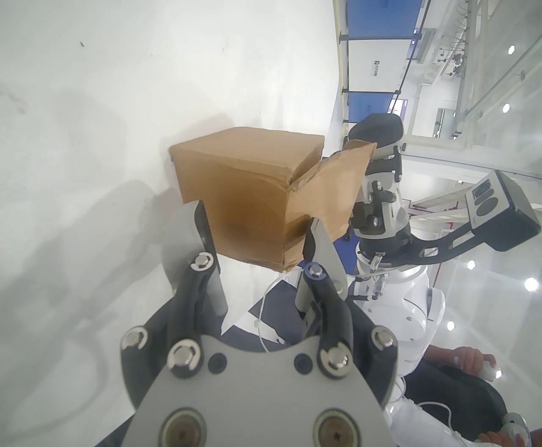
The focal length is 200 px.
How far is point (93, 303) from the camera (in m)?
0.105
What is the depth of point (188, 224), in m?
0.100
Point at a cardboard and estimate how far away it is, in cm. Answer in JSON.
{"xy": [260, 183], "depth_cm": 11.0}
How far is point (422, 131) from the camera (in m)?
5.391
